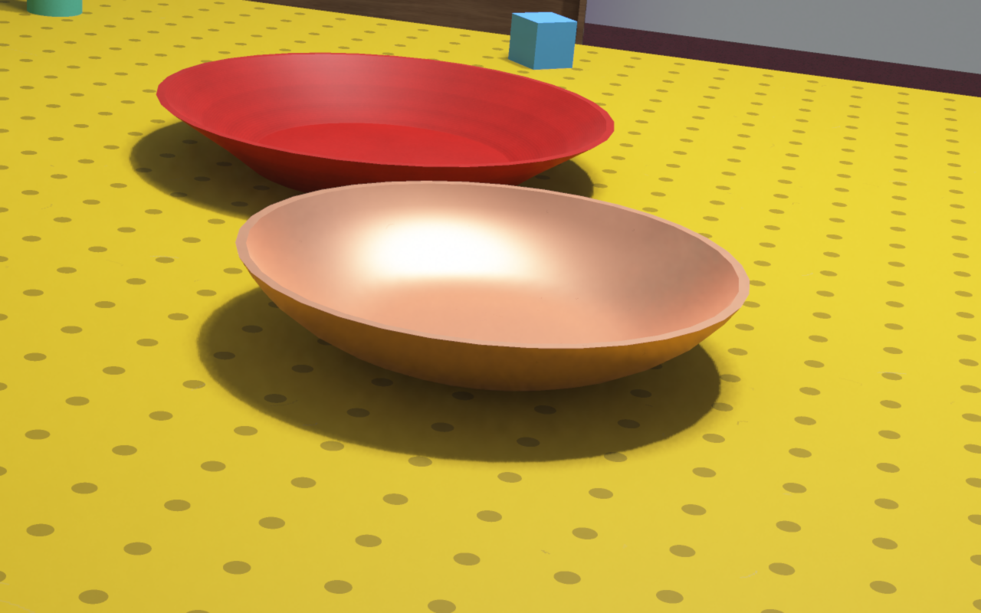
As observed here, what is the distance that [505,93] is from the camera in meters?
0.753

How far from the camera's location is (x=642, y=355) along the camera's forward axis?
1.537 feet

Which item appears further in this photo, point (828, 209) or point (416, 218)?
point (828, 209)

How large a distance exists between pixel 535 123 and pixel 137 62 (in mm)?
209

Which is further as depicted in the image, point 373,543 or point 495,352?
point 495,352

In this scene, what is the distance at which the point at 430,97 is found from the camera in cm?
75.9

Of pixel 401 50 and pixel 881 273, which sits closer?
pixel 881 273

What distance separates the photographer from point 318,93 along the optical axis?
751 mm

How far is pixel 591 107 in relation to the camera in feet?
2.358

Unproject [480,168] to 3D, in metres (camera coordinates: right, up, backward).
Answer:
(-0.004, 0.047, -0.623)

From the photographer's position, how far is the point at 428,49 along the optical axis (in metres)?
0.914

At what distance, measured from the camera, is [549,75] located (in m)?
0.881

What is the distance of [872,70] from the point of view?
4.979 metres

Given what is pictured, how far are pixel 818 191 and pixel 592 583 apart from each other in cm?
35.8

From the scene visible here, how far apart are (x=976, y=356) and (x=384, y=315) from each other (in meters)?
0.183

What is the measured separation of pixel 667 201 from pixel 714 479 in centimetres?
24.9

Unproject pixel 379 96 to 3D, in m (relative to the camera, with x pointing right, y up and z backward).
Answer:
(-0.046, 0.088, -0.758)
